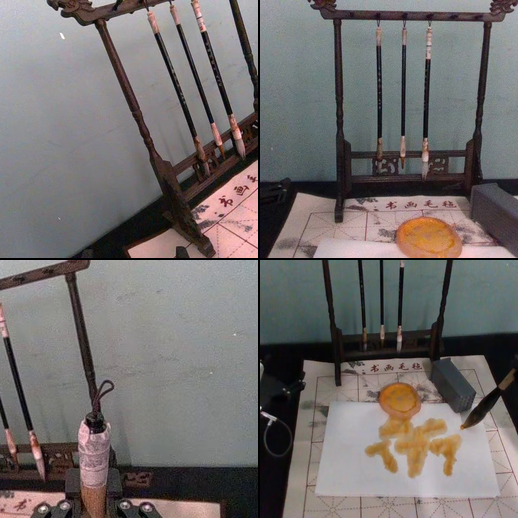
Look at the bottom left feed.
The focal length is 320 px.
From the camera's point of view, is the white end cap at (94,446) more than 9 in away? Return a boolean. false
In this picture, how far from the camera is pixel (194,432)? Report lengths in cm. 52.4 cm
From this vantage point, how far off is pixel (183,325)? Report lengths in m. 0.467 m
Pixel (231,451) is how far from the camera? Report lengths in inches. 20.6 in
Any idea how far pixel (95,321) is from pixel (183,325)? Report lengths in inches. 5.2 in
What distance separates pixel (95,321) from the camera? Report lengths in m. 0.490 m
